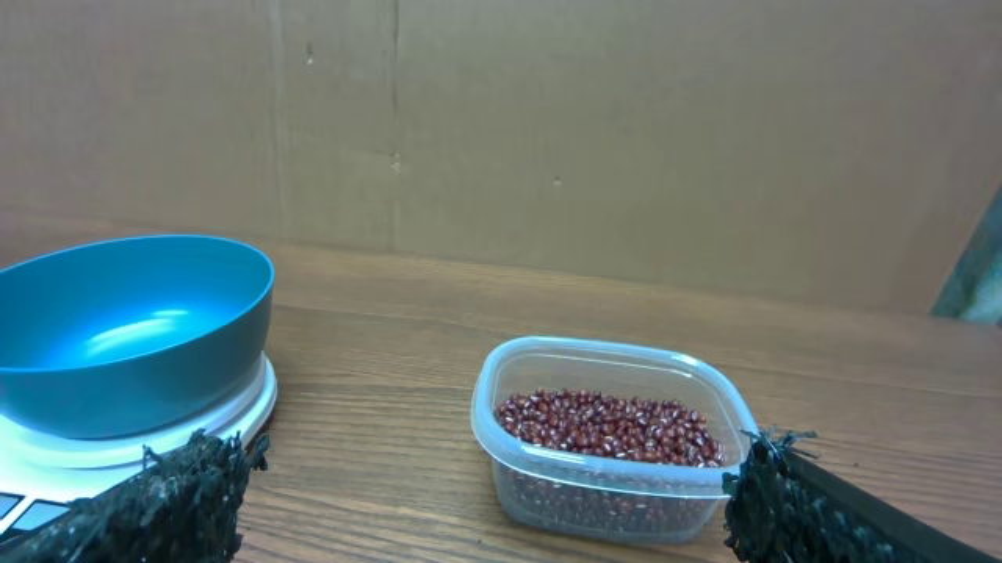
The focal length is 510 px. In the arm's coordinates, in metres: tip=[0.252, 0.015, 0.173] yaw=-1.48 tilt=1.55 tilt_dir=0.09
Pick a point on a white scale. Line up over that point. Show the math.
White scale: pixel (57, 469)
Spot straight below the gripper: below the image
Error right in the image ≈ -0.227 m
Error up in the image ≈ 0.129 m
Image right, in the arm's axes = (cos(yaw), sin(yaw)) = (cos(-1.48), sin(-1.48)) = (0.091, -0.996)
Image up, in the arm's axes = (-sin(yaw), cos(yaw)) = (0.996, 0.091)
Move = error right × image right + error up × image up = -0.227 × (0.091, -0.996) + 0.129 × (0.996, 0.091) = (0.108, 0.238) m
Goal = tip + move = (0.252, 0.015) + (0.108, 0.238) = (0.360, 0.253) m
Distance to move = √(0.108² + 0.238²) = 0.261 m
Lined up to begin with (within 0.02 m)? 0.261 ≥ 0.02, so no
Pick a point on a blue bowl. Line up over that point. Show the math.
Blue bowl: pixel (136, 313)
Spot straight below the gripper: below the image
Error right in the image ≈ -0.259 m
Error up in the image ≈ 0.255 m
Image right, in the arm's axes = (cos(yaw), sin(yaw)) = (cos(-1.48), sin(-1.48)) = (0.091, -0.996)
Image up, in the arm's axes = (-sin(yaw), cos(yaw)) = (0.996, 0.091)
Move = error right × image right + error up × image up = -0.259 × (0.091, -0.996) + 0.255 × (0.996, 0.091) = (0.230, 0.281) m
Goal = tip + move = (0.252, 0.015) + (0.230, 0.281) = (0.482, 0.296) m
Distance to move = √(0.230² + 0.281²) = 0.363 m
Lined up to begin with (within 0.02 m)? 0.363 ≥ 0.02, so no
